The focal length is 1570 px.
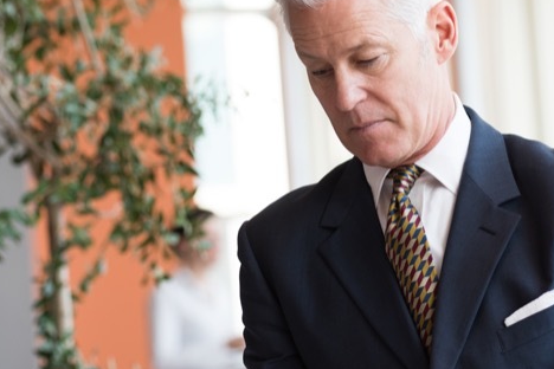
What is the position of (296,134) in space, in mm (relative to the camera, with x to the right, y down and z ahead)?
(159, -412, 12882)

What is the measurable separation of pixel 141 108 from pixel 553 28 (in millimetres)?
5363

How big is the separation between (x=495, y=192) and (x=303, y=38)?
31 centimetres

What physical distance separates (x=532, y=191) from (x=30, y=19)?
2571 millimetres

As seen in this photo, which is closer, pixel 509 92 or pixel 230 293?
pixel 230 293

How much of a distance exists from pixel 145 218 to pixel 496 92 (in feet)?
19.7

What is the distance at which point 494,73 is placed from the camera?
9955 millimetres

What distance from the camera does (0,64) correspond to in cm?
443

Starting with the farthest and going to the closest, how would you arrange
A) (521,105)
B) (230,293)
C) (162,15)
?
1. (521,105)
2. (162,15)
3. (230,293)

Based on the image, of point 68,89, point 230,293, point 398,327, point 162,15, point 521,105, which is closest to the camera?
point 398,327

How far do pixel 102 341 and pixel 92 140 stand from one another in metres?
4.01

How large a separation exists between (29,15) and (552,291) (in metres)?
2.67

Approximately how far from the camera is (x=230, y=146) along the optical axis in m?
12.6

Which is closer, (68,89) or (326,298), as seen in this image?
(326,298)

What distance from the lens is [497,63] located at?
986 cm

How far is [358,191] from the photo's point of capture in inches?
83.5

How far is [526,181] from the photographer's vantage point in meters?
2.01

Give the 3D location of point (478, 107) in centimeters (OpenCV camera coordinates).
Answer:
(131, -51, 1031)

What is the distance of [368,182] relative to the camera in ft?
6.98

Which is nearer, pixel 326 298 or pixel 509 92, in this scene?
pixel 326 298

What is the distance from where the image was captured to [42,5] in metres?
4.38

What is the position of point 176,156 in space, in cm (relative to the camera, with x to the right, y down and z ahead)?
(-27, -8, 431)

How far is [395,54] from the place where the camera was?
195 cm
